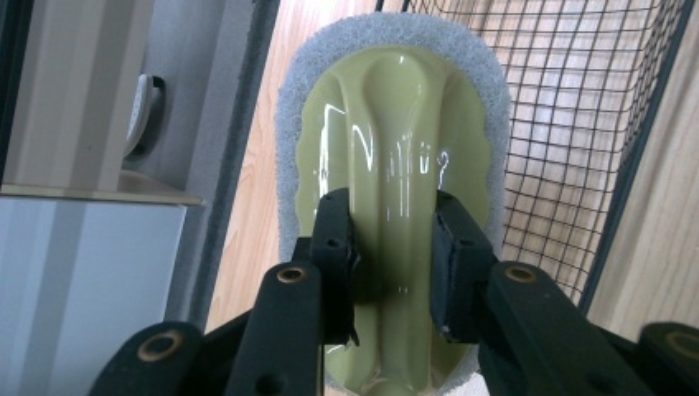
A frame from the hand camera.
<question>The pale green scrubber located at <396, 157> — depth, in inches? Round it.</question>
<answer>3 inches</answer>
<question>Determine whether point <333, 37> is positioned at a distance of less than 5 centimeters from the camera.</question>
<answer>no</answer>
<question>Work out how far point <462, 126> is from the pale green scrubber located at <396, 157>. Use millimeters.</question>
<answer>28 millimeters</answer>
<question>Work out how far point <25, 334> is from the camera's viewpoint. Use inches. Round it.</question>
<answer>43 inches</answer>
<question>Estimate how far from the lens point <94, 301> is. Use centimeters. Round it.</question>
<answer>122 centimeters</answer>
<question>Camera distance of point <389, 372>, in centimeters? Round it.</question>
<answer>9 centimeters</answer>
